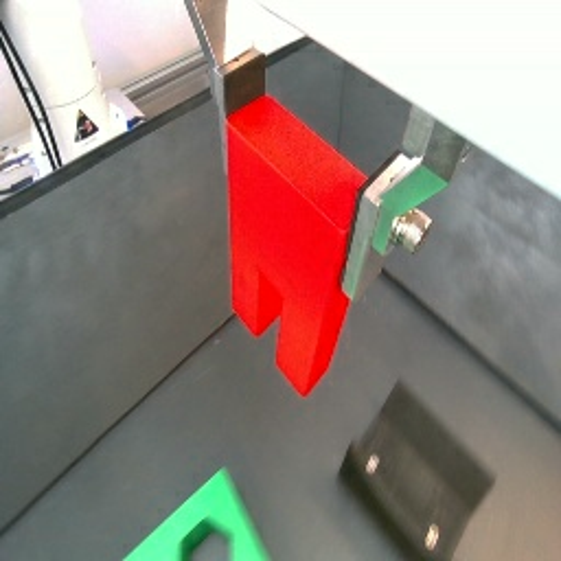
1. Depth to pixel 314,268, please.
About 13.8 centimeters.
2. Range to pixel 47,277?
About 37.0 centimeters.
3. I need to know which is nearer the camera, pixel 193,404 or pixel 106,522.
Pixel 106,522.
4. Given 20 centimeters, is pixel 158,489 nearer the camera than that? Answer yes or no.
No.
